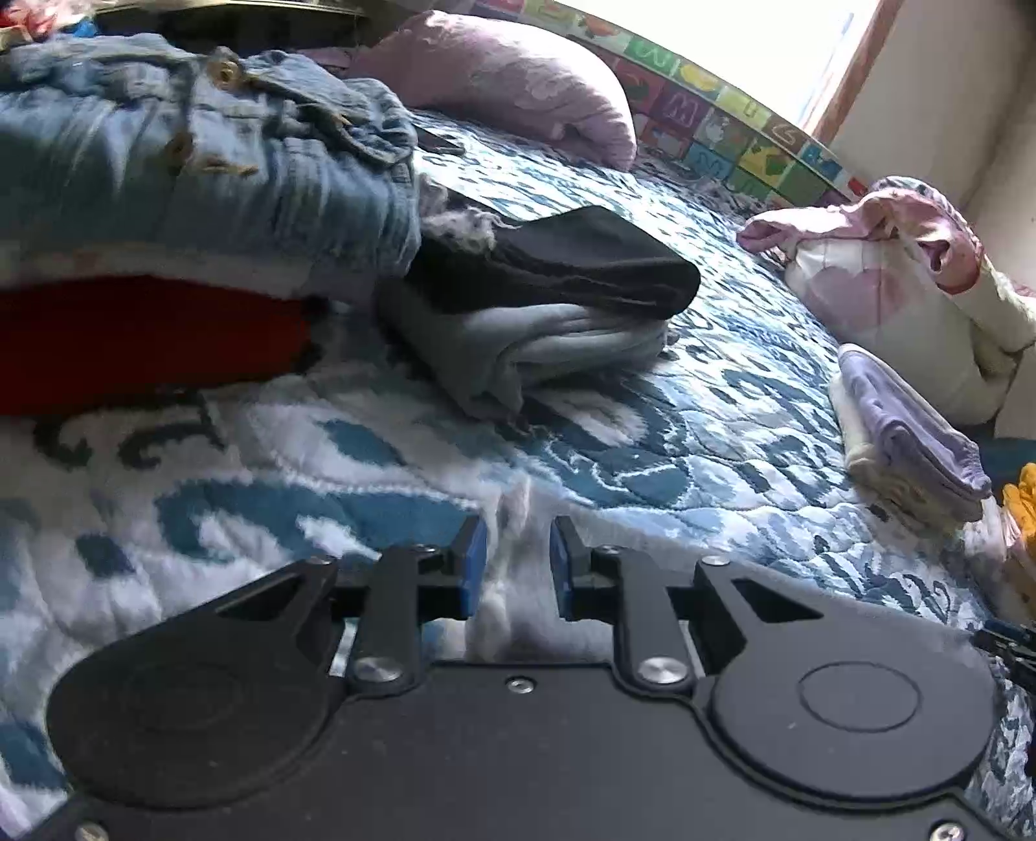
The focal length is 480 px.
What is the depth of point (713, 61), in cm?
117.5
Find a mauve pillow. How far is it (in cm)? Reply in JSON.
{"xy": [516, 77], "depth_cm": 83.2}
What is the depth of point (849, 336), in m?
0.80
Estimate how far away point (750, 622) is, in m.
0.07
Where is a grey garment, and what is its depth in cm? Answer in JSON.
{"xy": [484, 354], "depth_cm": 23.6}
